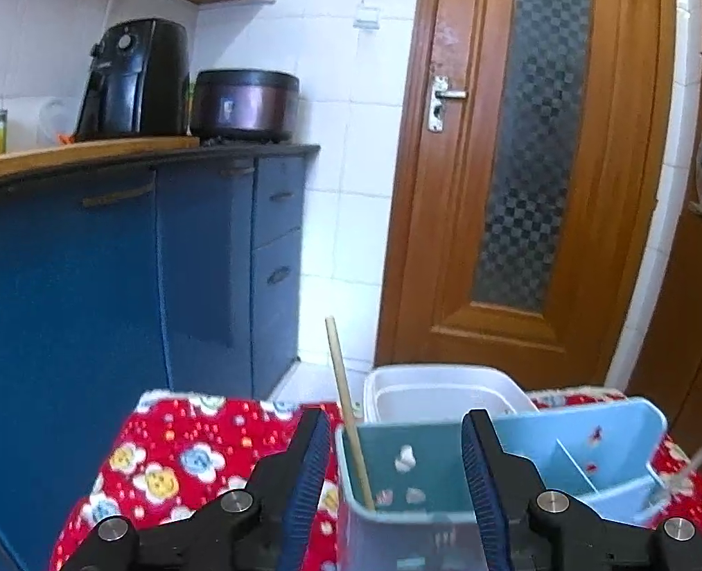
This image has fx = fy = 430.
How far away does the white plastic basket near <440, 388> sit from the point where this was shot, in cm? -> 35.5
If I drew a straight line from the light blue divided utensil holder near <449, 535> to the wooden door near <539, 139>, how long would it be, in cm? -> 131.4
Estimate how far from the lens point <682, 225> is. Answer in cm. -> 100.8
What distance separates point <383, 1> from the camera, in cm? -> 116.4
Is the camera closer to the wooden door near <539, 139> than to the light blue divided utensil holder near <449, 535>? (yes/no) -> No
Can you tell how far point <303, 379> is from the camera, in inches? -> 59.1
